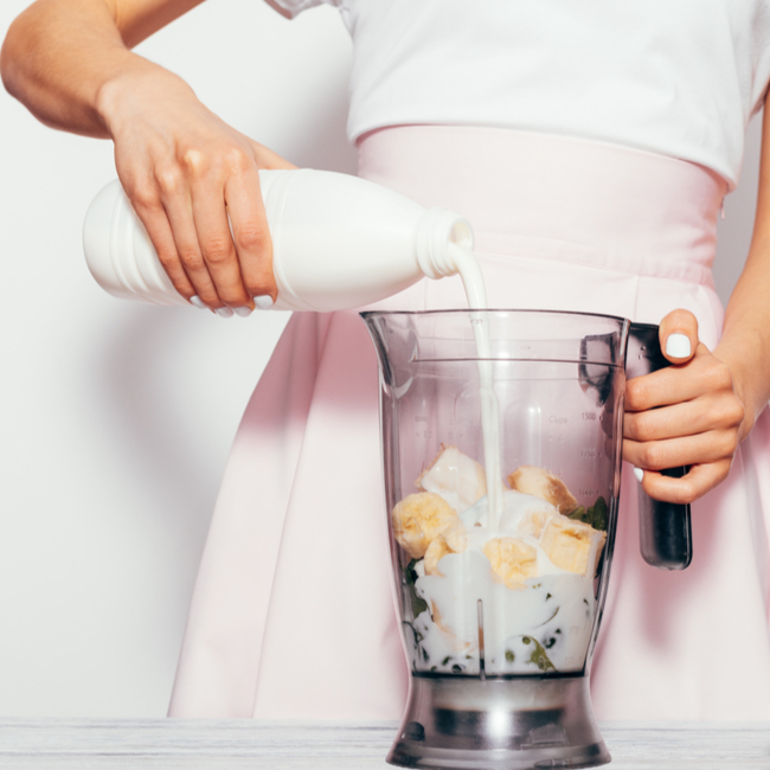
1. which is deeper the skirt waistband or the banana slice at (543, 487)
skirt waistband
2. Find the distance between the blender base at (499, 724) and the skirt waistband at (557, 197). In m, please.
0.452
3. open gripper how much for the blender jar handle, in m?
0.029
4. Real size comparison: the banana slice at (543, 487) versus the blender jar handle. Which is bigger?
blender jar handle
